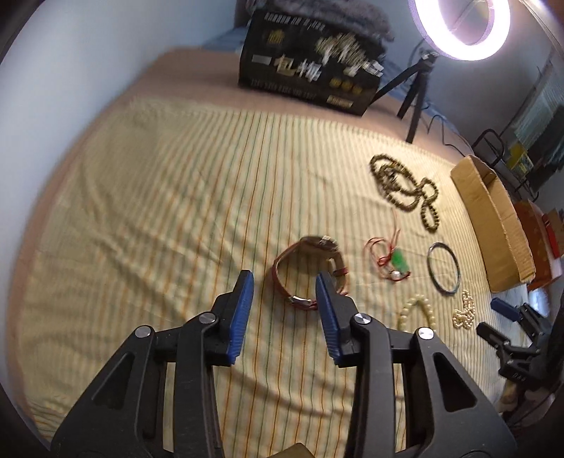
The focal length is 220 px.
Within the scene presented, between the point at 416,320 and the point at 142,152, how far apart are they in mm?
346

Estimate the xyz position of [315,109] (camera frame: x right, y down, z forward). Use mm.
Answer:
(55, -190, 328)

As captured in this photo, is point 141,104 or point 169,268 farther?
point 141,104

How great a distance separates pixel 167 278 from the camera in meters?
0.149

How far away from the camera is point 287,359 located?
141 mm

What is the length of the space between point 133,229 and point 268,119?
21.7 cm

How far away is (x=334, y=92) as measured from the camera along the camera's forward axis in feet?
1.027

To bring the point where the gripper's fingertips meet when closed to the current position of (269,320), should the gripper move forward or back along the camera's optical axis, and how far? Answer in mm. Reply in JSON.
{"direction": "forward", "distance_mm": 23}

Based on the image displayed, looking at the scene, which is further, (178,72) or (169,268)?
(178,72)

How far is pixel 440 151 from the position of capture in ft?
1.304

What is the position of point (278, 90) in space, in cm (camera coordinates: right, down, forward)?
(-0.7, -22.2, 31.6)

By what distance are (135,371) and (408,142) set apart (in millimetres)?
485

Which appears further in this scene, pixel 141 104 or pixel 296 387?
pixel 141 104

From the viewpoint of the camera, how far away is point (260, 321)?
0.498 feet

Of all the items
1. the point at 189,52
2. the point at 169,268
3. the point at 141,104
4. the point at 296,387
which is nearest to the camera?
the point at 296,387

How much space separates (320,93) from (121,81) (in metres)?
0.371

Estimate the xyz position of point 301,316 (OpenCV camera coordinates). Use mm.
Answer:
(15, 74, 160)

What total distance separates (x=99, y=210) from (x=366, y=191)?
29.5 centimetres

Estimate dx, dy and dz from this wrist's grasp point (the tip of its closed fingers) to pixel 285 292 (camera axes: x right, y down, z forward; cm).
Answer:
(0.3, 1.8, 2.7)

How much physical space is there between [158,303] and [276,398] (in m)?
0.114

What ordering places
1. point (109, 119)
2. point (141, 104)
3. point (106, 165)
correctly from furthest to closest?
point (141, 104), point (109, 119), point (106, 165)

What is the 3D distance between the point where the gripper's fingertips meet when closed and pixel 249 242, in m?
0.060

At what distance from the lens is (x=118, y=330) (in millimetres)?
117

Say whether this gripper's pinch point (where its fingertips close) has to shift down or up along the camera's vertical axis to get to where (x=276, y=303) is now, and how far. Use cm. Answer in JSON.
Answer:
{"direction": "down", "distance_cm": 2.8}

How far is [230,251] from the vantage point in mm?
173

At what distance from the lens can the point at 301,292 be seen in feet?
0.558

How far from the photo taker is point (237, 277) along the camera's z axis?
164mm
